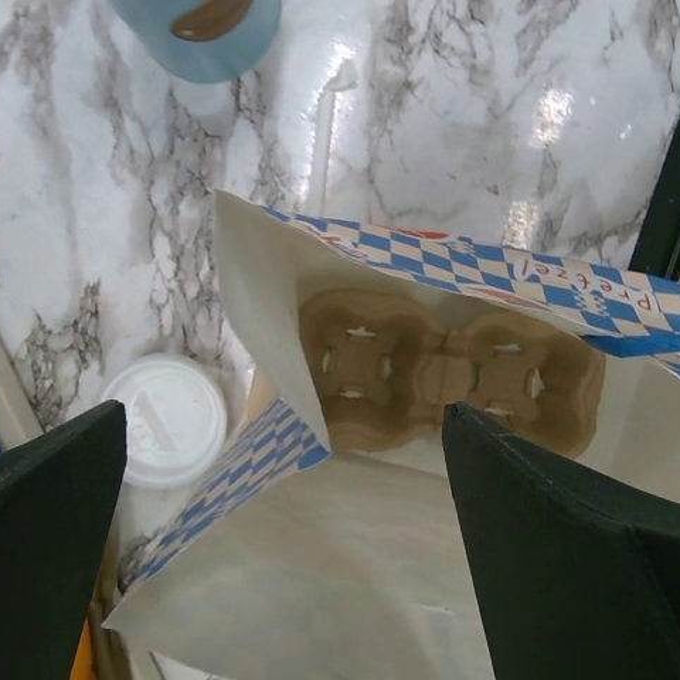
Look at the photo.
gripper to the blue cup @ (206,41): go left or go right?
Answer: left
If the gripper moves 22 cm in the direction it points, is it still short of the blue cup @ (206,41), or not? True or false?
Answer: true
